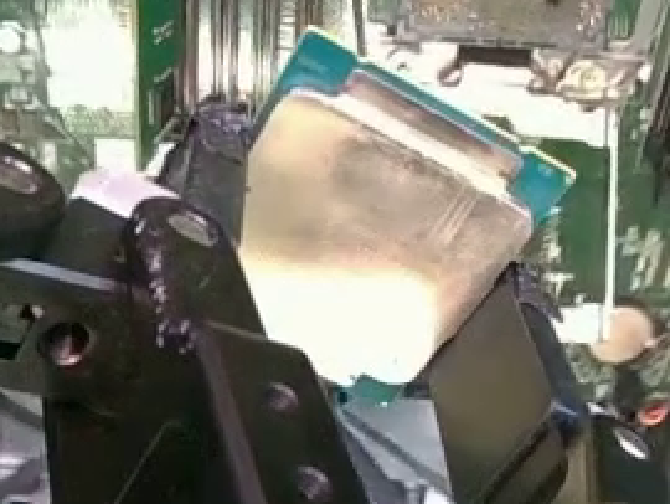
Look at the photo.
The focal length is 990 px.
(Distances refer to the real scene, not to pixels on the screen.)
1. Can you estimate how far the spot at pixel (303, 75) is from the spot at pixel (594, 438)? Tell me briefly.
Roughly 0.060m.
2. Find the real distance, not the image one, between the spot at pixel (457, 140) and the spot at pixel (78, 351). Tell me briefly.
About 0.063m.
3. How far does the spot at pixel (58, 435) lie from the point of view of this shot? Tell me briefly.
Looks like 0.104m.
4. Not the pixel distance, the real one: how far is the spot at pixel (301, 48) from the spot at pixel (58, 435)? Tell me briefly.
Approximately 0.061m.
